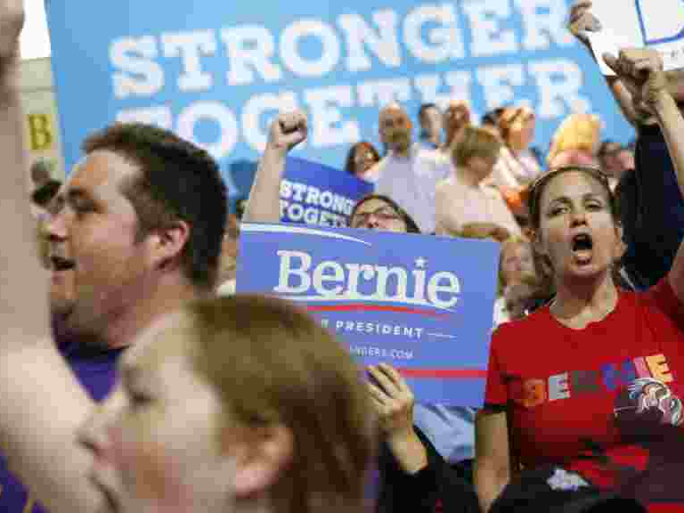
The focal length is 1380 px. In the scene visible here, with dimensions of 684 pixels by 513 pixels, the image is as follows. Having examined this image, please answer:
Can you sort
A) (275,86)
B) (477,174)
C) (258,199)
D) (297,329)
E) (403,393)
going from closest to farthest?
(297,329) < (403,393) < (258,199) < (477,174) < (275,86)

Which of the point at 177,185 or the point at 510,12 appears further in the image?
the point at 510,12

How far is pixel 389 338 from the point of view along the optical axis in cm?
331

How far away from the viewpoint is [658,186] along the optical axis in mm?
3606

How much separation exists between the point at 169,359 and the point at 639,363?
6.79ft

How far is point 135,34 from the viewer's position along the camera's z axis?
8.66 metres

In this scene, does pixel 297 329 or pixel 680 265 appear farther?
pixel 680 265

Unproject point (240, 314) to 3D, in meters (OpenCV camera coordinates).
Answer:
(-0.10, 0.06, 1.39)

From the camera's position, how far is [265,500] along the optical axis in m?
1.31

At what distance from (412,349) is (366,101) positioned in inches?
229

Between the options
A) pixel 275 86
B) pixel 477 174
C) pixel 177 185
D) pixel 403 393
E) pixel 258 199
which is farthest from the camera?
pixel 275 86

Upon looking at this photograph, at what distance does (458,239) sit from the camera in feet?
11.0

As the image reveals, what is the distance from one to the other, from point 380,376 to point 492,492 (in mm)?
412

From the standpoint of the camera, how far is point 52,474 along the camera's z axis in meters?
1.41

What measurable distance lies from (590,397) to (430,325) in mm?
414

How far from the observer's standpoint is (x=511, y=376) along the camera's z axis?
11.0 feet

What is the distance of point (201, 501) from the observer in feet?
4.26

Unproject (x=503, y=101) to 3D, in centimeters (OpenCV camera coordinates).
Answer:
(110, -106, 942)

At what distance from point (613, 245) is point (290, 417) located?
92.0 inches

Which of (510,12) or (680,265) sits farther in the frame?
(510,12)

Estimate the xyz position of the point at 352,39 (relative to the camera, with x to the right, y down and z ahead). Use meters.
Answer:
(0.07, -1.43, 9.13)

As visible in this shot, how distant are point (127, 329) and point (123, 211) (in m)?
0.20

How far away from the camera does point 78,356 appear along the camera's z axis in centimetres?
230
